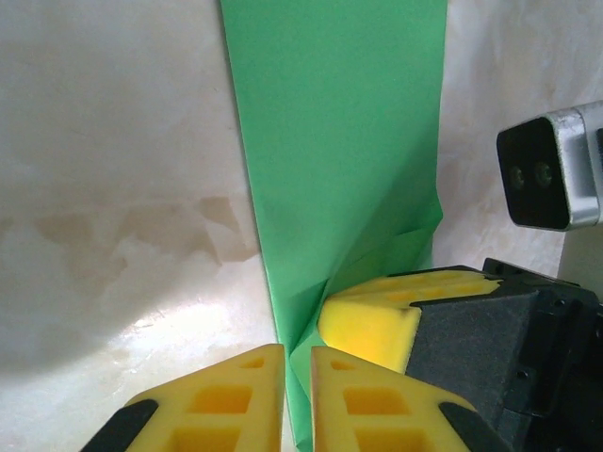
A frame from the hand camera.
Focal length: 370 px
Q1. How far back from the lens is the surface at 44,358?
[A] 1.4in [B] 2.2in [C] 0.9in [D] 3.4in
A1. [D] 3.4in

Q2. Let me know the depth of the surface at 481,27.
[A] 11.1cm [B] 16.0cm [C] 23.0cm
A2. [B] 16.0cm

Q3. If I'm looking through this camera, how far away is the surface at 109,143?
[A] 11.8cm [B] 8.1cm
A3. [B] 8.1cm

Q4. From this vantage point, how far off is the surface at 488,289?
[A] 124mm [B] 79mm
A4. [A] 124mm

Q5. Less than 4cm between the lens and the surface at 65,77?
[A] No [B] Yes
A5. [A] No

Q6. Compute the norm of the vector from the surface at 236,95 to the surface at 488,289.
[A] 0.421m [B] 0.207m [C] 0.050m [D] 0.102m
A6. [D] 0.102m

